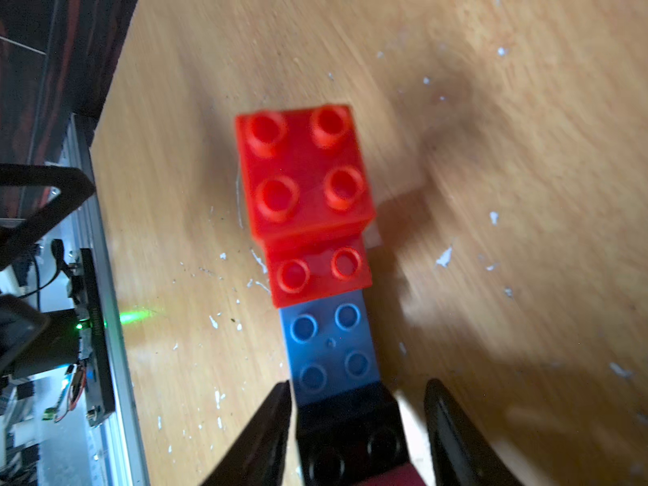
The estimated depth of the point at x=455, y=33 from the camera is 93 millimeters.
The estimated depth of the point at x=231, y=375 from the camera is 185 millimeters.
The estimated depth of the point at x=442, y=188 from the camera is 96 millimeters.
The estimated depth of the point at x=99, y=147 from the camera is 378 millimeters.
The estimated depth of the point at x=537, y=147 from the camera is 78 millimeters.
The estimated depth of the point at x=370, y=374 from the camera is 93 millimeters.
